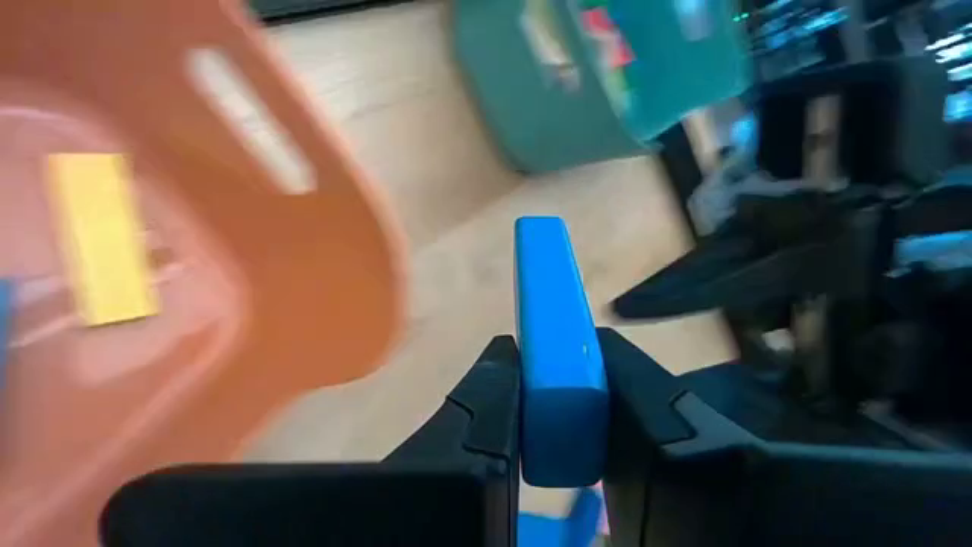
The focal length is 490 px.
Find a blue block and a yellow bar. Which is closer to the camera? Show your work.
Blue block: pixel (565, 385), depth ≈ 8.0 cm
Yellow bar: pixel (102, 243), depth ≈ 20.4 cm
Comparison: 8.0 < 20.4
Closer: blue block
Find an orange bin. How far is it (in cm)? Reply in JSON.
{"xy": [137, 395], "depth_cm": 21.5}
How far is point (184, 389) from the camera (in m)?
0.23
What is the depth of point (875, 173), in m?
0.16
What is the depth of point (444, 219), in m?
0.35
